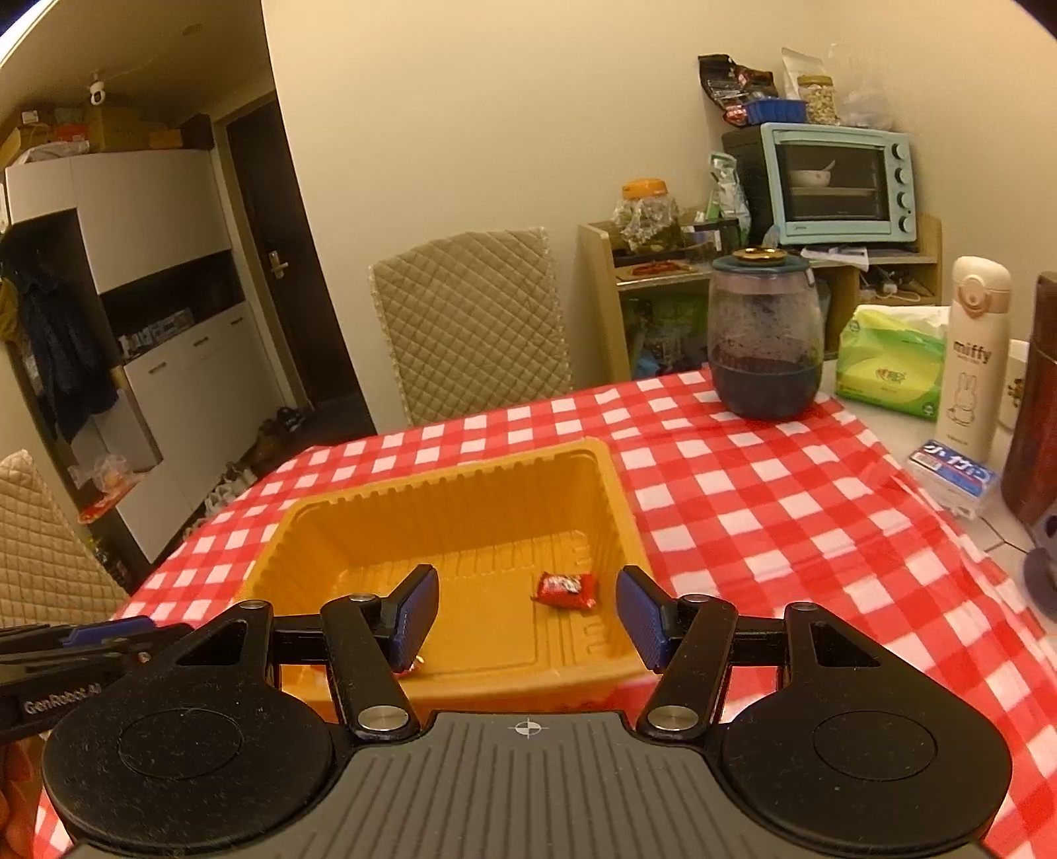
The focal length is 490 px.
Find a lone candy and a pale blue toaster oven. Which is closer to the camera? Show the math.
Lone candy: at (567, 590), depth ≈ 31.0 cm
Pale blue toaster oven: at (839, 182), depth ≈ 87.3 cm
Comparison: 31.0 < 87.3
Answer: lone candy
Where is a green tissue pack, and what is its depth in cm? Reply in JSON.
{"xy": [889, 361], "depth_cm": 41.7}
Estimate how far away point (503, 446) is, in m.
0.539
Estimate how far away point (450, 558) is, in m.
0.388
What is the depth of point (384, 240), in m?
1.227
